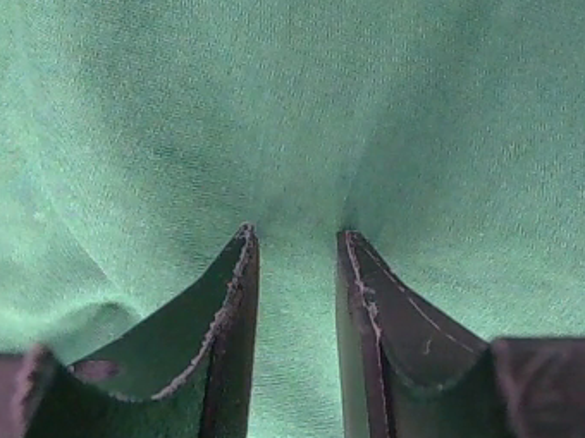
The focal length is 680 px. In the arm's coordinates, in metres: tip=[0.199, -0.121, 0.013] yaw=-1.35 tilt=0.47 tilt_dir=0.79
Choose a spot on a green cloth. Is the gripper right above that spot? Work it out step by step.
Green cloth: pixel (332, 4)
Spot straight below the gripper: (306, 234)
Offset right in the picture ≈ 0.006 m
Offset up in the picture ≈ 0.053 m
Picture right, in the arm's axes = (cos(yaw), sin(yaw)) = (cos(-1.35), sin(-1.35)) = (0.219, -0.976)
Picture up, in the arm's axes = (-sin(yaw), cos(yaw)) = (0.976, 0.219)
Move = offset right * picture right + offset up * picture up = 0.006 * (0.219, -0.976) + 0.053 * (0.976, 0.219) = (0.053, 0.006) m
Goal = tip + move = (0.199, -0.121) + (0.053, 0.006) = (0.252, -0.115) m
Distance to move = sqrt(0.053^2 + 0.006^2) = 0.053 m
Lined up (within 0.02 m)? 0.053 >= 0.02, so no
